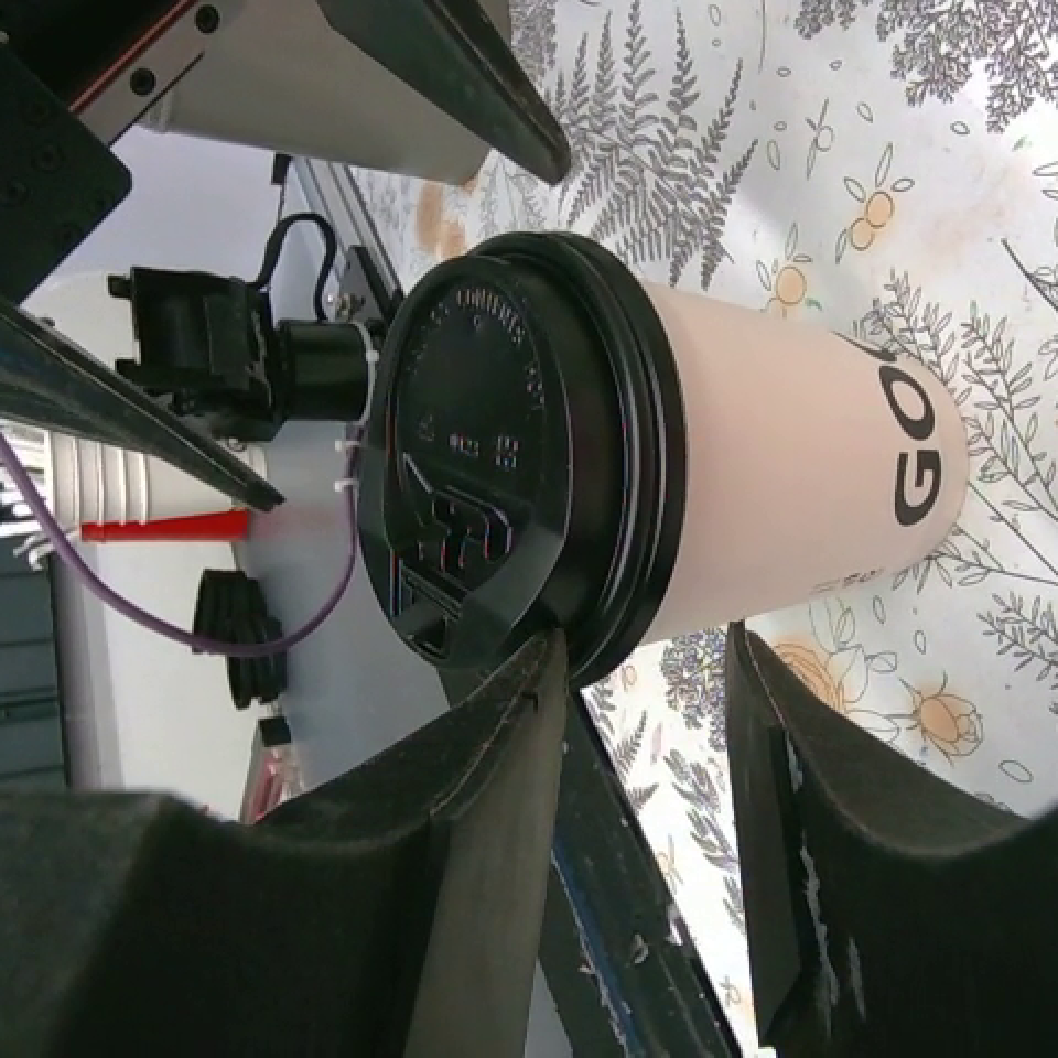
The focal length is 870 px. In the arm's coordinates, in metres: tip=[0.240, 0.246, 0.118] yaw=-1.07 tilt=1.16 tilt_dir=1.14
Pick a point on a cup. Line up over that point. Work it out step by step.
Cup: pixel (620, 461)
Spot straight below the gripper: (649, 649)
Gap right in the image: about 0.003 m
Gap up in the image: about 0.032 m
Image right, in the arm's axes = (cos(yaw), sin(yaw)) = (cos(-1.07), sin(-1.07)) = (0.480, -0.877)
Image up, in the arm's axes = (-sin(yaw), cos(yaw)) = (0.877, 0.480)
Move = gap right * image right + gap up * image up = 0.003 * (0.480, -0.877) + 0.032 * (0.877, 0.480) = (0.030, 0.013) m
Target = tip + move = (0.240, 0.246) + (0.030, 0.013) = (0.270, 0.259) m
Distance to move = sqrt(0.030^2 + 0.013^2) = 0.033 m
Lined up already (within 0.02 m)? 0.033 >= 0.02, so no
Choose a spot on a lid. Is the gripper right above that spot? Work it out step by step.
Lid: pixel (523, 483)
Spot straight below the gripper: (649, 649)
Gap right in the image: about -0.011 m
Gap up in the image: about 0.028 m
Image right, in the arm's axes = (cos(yaw), sin(yaw)) = (cos(-1.07), sin(-1.07)) = (0.480, -0.877)
Image up, in the arm's axes = (-sin(yaw), cos(yaw)) = (0.877, 0.480)
Move = gap right * image right + gap up * image up = -0.011 * (0.480, -0.877) + 0.028 * (0.877, 0.480) = (0.019, 0.023) m
Target = tip + move = (0.240, 0.246) + (0.019, 0.023) = (0.259, 0.269) m
Distance to move = sqrt(0.019^2 + 0.023^2) = 0.030 m
Lined up (within 0.02 m)? 0.030 >= 0.02, so no
